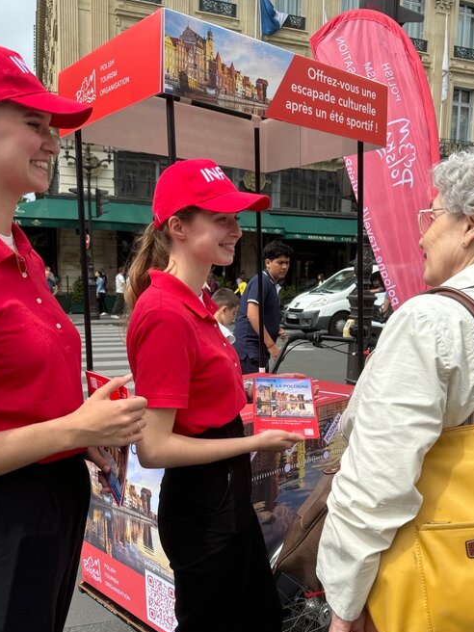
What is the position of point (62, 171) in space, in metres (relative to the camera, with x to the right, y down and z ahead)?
(-6.47, -5.31, 22.94)

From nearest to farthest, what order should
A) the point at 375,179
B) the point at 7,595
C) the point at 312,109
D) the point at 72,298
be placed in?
the point at 7,595 → the point at 312,109 → the point at 375,179 → the point at 72,298

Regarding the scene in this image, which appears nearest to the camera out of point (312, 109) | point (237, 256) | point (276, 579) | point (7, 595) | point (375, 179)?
point (7, 595)

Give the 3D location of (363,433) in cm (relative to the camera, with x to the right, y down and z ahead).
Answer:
(27, 25, 124)

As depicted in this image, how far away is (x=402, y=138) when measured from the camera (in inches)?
180

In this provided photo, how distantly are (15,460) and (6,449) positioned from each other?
28 millimetres

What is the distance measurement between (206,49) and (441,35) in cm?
2904

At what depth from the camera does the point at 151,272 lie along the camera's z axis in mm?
1717

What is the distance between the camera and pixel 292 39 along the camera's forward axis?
25162 mm

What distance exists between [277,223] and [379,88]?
67.6ft

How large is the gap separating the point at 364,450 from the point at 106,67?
208 centimetres

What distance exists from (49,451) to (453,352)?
0.83m

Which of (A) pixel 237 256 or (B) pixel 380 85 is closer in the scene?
(B) pixel 380 85

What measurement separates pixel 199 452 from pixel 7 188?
0.78 meters

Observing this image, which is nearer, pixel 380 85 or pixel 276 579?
pixel 276 579

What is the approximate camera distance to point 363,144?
348 cm

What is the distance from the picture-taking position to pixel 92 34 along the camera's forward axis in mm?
22004

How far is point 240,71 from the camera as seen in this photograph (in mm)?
2558

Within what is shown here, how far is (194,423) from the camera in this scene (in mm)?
1631

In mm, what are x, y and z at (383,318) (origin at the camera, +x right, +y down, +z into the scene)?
(2307, 42, 9231)

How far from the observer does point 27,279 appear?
4.27 ft

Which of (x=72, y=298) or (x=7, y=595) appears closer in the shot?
(x=7, y=595)

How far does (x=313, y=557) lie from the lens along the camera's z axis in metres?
1.95
